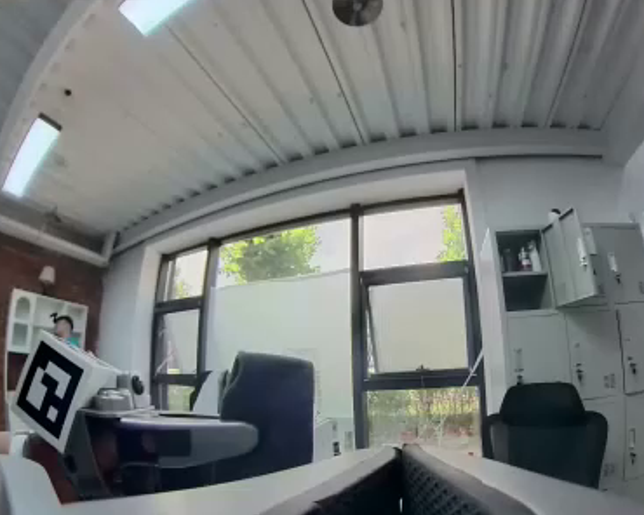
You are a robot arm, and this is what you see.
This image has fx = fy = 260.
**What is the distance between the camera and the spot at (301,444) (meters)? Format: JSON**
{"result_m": 0.20}

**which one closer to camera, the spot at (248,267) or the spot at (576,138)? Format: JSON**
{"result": "spot at (576,138)"}

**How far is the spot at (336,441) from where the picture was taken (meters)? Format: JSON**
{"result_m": 1.76}

